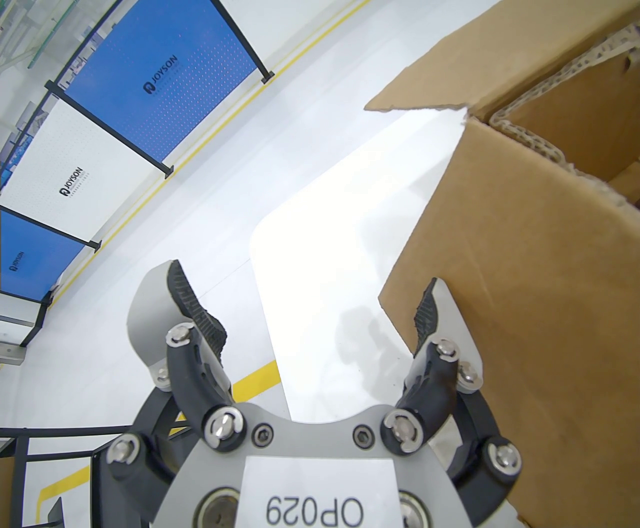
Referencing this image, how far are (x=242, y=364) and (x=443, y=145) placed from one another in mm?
1202

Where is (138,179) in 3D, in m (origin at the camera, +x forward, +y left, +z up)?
(2.520, 1.874, 0.984)

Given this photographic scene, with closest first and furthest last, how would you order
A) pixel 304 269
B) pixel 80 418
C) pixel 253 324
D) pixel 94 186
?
1. pixel 304 269
2. pixel 253 324
3. pixel 80 418
4. pixel 94 186

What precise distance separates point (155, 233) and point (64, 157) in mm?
1205

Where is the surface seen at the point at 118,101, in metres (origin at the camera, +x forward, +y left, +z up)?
(1.980, 1.701, 1.488)

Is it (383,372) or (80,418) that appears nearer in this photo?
(383,372)

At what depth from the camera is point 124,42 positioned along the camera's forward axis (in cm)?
170.3

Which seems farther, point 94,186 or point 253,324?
point 94,186

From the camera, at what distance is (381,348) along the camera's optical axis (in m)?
0.436

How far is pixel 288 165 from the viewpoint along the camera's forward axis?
1562 mm

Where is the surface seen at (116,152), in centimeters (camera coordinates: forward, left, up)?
(226.6, 192.6, 116.3)

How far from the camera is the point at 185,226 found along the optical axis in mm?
1941

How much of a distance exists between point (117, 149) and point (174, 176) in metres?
0.578

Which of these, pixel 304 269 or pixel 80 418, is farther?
pixel 80 418

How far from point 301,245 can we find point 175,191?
7.192ft

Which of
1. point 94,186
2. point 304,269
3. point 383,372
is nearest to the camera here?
point 383,372

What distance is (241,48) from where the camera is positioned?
1992 mm

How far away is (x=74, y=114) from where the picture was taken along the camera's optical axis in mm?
1918

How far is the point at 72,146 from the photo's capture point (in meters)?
2.088

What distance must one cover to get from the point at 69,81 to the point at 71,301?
2252 mm

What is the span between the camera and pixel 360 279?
0.510m

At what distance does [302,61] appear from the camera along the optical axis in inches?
77.92

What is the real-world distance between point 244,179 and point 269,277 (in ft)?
4.497
